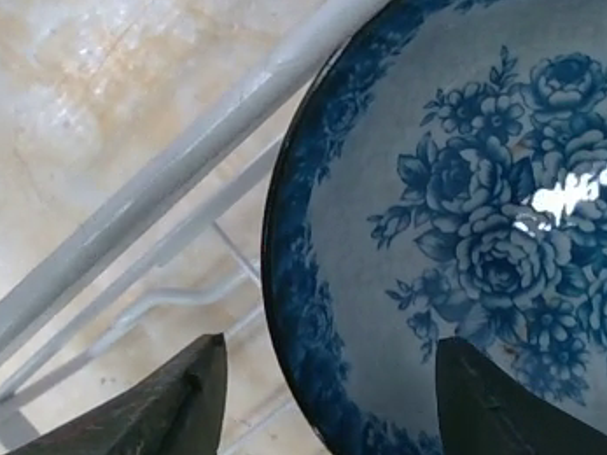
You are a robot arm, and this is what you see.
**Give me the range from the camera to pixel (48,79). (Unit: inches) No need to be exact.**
10 inches

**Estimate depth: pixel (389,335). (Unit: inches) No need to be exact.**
6 inches

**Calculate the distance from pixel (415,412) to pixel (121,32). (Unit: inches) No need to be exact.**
6 inches

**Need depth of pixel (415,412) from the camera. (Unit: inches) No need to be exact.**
6 inches

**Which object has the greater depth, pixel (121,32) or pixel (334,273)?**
pixel (121,32)

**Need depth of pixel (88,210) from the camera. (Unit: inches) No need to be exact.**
10 inches

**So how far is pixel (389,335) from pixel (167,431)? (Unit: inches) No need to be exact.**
3 inches

